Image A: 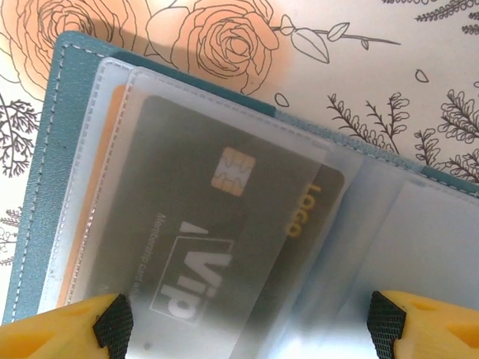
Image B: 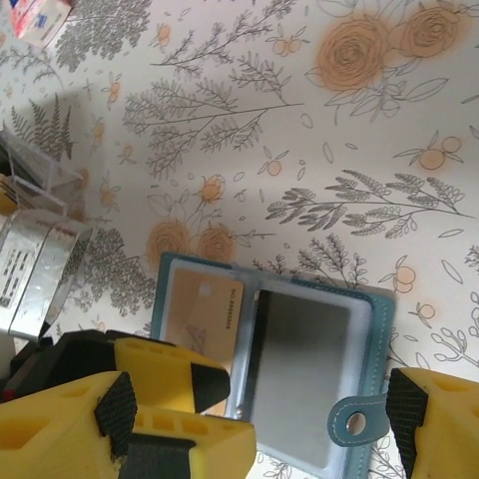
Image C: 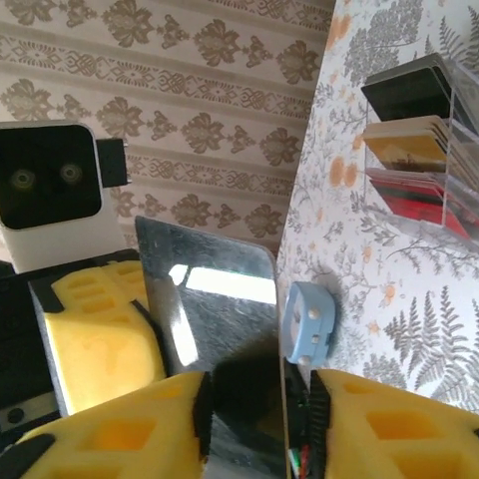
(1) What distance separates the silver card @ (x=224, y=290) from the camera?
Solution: 79 millimetres
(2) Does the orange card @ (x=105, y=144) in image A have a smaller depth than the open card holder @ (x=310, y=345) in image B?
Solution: yes
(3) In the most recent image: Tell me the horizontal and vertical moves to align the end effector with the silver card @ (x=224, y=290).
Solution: 8 millimetres to the left / 29 millimetres up
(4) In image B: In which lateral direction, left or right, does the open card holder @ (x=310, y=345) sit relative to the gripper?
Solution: right
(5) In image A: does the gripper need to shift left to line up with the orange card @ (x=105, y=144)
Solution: yes
